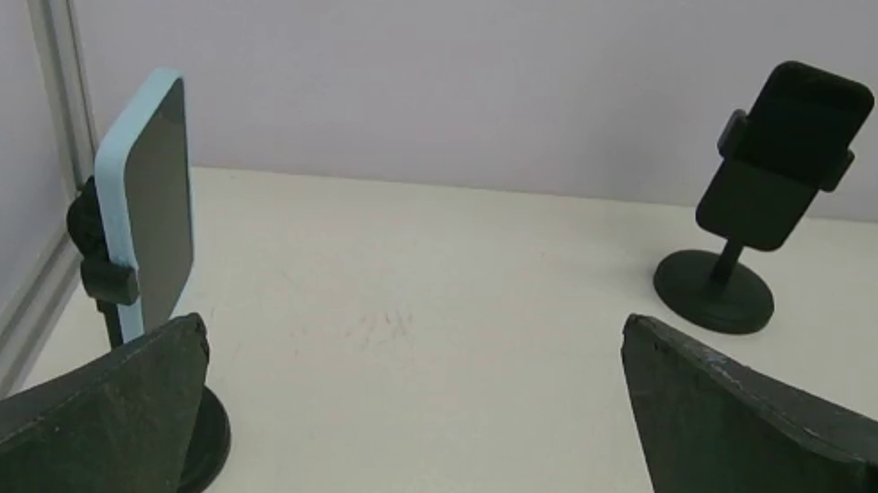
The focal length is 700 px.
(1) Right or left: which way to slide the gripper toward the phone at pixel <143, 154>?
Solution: left
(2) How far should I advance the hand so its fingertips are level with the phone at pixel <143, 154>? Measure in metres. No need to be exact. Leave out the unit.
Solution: 0.14
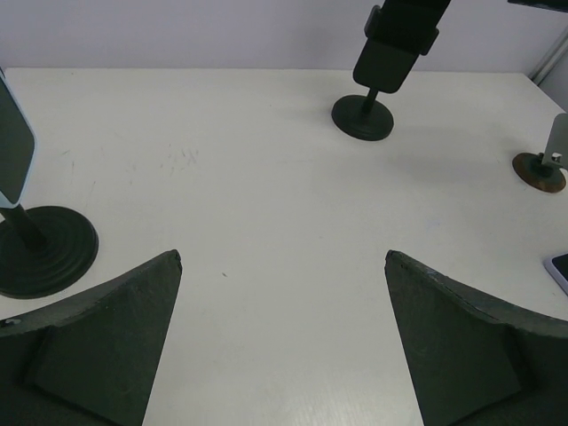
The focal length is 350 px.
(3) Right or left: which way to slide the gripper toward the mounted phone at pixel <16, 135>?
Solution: left
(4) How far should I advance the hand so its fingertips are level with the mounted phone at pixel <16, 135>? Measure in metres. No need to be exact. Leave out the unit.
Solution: 0.15
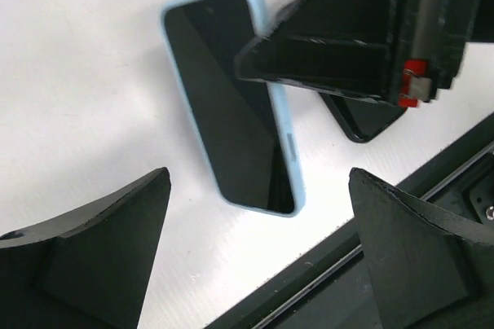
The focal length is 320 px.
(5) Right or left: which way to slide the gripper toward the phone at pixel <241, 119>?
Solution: left
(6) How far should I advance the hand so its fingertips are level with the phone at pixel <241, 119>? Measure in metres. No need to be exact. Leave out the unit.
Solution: 0.06
